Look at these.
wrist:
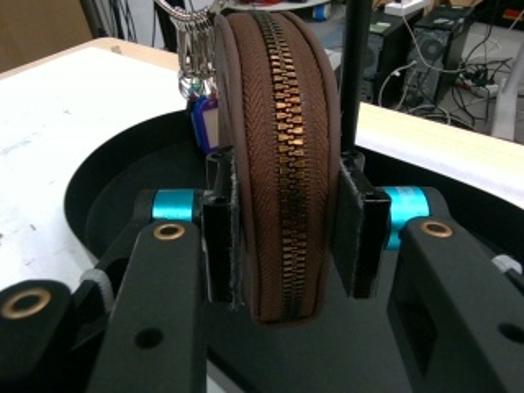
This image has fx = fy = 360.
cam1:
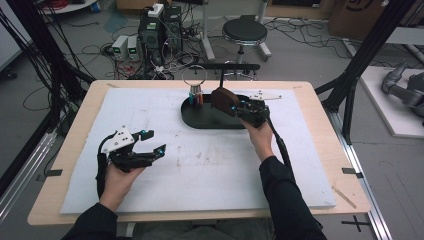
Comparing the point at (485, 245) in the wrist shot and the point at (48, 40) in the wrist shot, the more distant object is the point at (48, 40) in the wrist shot.
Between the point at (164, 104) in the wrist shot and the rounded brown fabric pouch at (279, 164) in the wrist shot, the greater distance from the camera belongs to the point at (164, 104) in the wrist shot.
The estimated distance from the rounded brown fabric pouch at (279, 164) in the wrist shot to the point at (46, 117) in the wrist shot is 14.0 inches.
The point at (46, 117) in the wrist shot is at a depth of 14.1 inches.
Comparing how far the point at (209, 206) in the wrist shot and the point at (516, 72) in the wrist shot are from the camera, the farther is the point at (516, 72) in the wrist shot.
